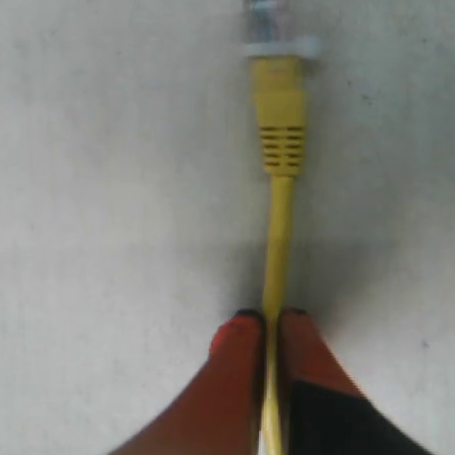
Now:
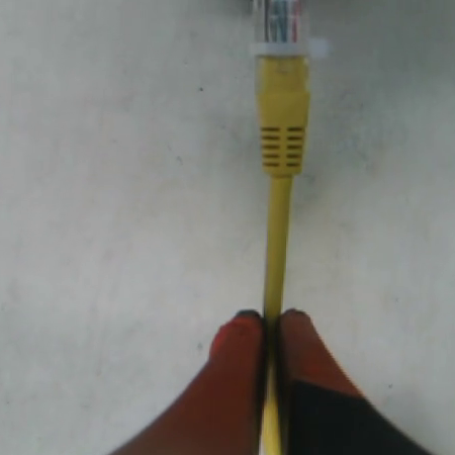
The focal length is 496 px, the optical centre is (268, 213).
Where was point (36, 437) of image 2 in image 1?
out of view
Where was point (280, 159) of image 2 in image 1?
moved
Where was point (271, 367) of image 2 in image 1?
on the gripper
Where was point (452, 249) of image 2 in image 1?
out of view
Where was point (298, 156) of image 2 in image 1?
moved
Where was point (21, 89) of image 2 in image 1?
[152, 28]
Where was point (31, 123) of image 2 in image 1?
[172, 73]
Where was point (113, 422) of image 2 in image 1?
hidden
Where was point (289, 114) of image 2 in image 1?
moved
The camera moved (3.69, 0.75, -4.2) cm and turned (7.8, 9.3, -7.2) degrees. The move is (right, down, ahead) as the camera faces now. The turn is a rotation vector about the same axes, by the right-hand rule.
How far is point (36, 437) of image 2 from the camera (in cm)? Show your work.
Same point in image 1: out of view, so can't triangulate
Depth by eye: about 16.0 cm
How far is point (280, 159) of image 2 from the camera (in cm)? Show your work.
Same point in image 1: it moved, so can't triangulate
Depth by eye: about 11.3 cm
